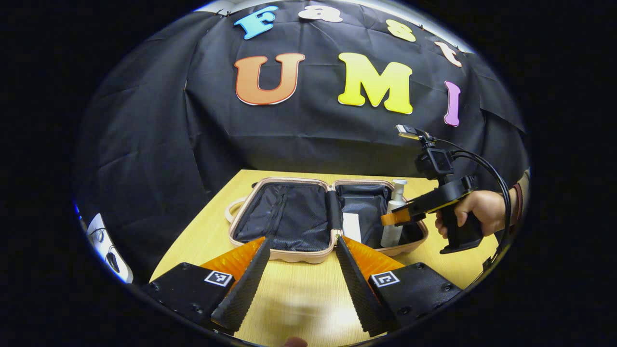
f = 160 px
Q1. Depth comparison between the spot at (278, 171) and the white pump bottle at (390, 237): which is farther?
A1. spot at (278, 171)

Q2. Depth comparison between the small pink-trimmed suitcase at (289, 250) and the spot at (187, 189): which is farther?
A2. spot at (187, 189)

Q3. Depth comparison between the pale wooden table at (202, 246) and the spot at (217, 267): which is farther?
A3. pale wooden table at (202, 246)

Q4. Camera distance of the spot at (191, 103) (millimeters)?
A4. 452

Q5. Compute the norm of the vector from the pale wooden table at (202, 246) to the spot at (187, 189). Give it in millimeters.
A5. 428

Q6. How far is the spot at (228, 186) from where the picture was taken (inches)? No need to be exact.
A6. 20

